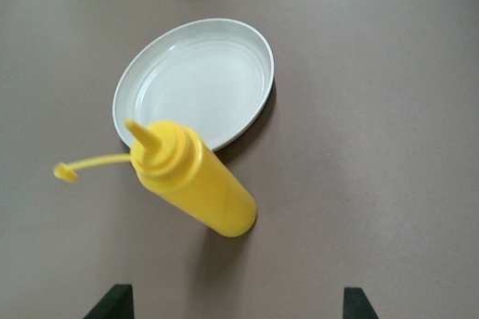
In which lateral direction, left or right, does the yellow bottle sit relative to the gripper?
Left
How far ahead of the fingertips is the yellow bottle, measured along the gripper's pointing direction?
0.056 m
